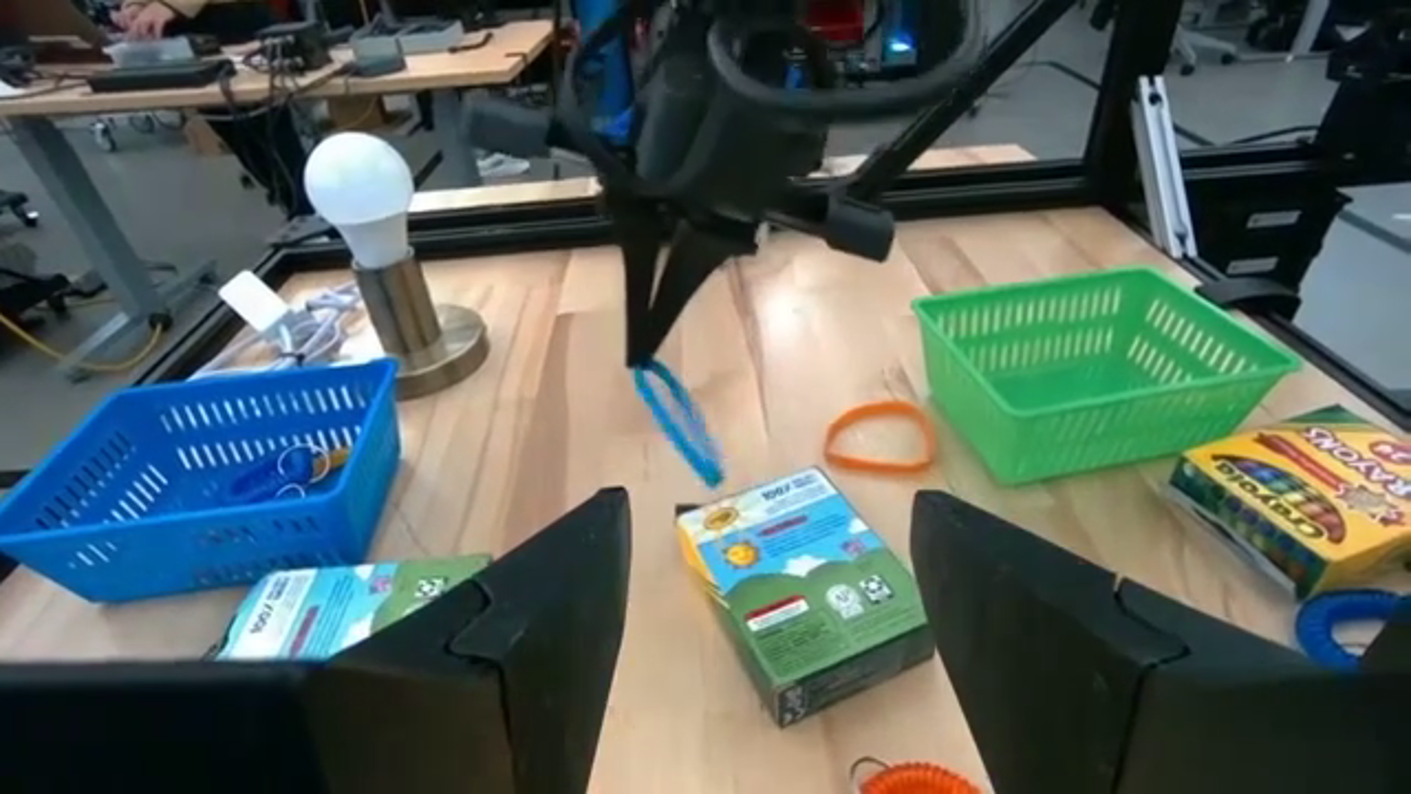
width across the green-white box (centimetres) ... 7
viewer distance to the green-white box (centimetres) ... 28
